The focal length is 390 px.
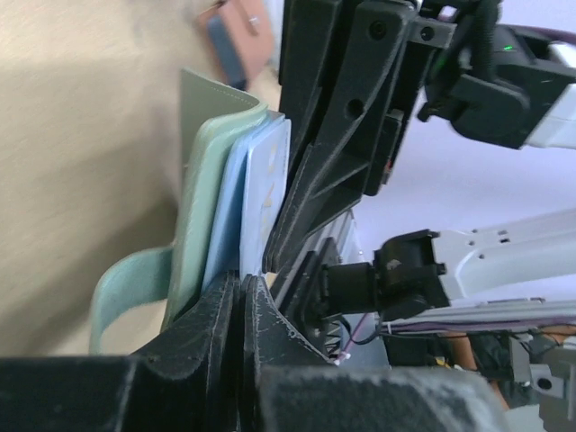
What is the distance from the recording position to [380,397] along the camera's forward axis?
0.105 ft

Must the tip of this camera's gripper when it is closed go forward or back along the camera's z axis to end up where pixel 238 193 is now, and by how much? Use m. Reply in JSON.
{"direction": "back", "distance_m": 0.026}

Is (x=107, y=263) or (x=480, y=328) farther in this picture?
(x=480, y=328)

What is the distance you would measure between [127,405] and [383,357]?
0.891 m

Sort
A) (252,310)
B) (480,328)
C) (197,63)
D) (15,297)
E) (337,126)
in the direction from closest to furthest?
(252,310)
(15,297)
(337,126)
(197,63)
(480,328)

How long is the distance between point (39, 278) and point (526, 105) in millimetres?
285

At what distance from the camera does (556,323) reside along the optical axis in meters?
0.742

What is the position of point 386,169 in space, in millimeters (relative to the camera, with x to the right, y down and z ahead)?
(54, -25, 218)

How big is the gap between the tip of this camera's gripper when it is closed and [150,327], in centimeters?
9.8

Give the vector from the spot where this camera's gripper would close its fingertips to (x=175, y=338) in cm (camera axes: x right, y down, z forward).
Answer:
(-0.7, 0.1, -6.6)

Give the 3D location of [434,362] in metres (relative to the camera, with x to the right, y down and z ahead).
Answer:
(0.328, 0.330, 0.894)

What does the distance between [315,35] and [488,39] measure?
0.130 meters

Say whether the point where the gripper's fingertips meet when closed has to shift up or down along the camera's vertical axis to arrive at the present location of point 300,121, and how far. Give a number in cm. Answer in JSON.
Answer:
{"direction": "up", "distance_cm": 6.9}

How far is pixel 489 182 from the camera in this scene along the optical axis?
0.681m

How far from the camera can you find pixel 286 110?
0.184m

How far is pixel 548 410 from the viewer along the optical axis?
0.844m

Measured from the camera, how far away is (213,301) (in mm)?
108

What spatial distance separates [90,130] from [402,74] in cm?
16.2

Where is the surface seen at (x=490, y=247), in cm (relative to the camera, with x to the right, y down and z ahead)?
(20.6, 3.2, 40.8)

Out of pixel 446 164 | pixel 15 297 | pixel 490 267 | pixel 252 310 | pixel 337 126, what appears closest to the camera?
pixel 252 310

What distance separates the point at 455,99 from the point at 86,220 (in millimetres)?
229

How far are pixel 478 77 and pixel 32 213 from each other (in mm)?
256

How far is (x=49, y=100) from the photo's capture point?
173 millimetres

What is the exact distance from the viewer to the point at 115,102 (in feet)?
0.703

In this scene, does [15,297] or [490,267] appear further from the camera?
[490,267]

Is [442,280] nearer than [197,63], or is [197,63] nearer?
[197,63]

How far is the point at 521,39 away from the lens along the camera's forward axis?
26.4 cm
